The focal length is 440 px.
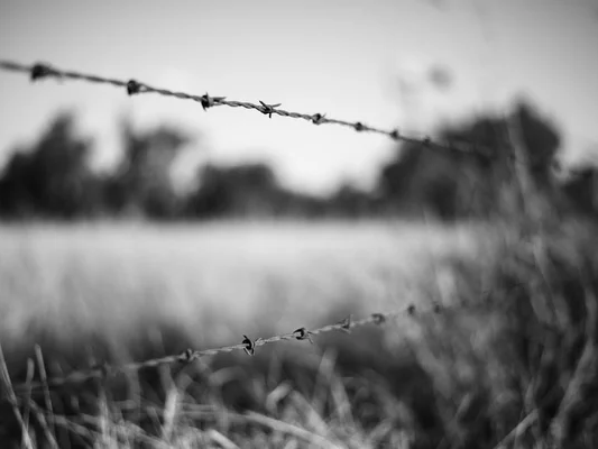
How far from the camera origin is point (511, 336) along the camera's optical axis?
246 centimetres

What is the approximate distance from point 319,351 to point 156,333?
1289mm

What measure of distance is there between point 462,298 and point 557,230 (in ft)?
2.70

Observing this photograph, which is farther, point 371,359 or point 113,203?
point 113,203

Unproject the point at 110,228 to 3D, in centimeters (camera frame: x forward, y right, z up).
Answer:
(537, -230, -5)

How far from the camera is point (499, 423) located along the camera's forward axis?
75.7 inches

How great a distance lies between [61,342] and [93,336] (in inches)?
8.8

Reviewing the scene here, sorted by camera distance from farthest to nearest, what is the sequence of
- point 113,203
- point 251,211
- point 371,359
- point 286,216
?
1. point 286,216
2. point 251,211
3. point 113,203
4. point 371,359

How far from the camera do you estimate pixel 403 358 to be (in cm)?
299

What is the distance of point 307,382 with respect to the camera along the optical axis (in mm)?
2740

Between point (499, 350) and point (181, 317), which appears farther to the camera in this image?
point (181, 317)

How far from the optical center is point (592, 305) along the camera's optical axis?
2.25m

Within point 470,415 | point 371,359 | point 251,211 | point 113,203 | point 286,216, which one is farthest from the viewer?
point 286,216

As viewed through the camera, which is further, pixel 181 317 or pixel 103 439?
pixel 181 317

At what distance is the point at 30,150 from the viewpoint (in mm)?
12157

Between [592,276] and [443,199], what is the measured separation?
24.0 feet

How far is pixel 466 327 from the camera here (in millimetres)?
2581

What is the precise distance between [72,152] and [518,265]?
14.4 meters

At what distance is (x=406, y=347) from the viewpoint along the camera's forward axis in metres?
2.99

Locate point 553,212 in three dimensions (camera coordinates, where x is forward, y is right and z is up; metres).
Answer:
(3.03, 1.76, 0.08)

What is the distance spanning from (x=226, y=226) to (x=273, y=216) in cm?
193

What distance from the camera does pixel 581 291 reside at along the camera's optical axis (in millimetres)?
2736

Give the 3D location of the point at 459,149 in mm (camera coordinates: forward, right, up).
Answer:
(1764, 643, 299)
